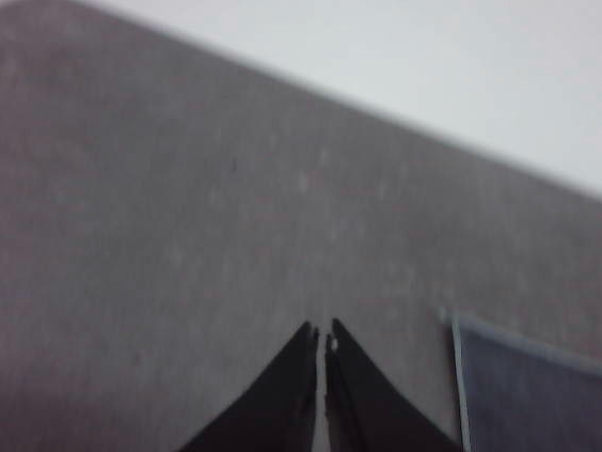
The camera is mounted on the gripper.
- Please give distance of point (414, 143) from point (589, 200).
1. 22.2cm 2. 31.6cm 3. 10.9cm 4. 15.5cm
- 2. 31.6cm
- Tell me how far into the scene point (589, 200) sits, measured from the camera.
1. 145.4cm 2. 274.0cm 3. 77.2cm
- 3. 77.2cm
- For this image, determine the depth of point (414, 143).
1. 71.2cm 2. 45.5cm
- 1. 71.2cm
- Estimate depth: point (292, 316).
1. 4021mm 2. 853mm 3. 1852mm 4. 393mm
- 4. 393mm
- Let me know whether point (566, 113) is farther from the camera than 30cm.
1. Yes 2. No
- 1. Yes
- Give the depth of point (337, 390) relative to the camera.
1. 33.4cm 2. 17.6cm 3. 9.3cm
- 3. 9.3cm
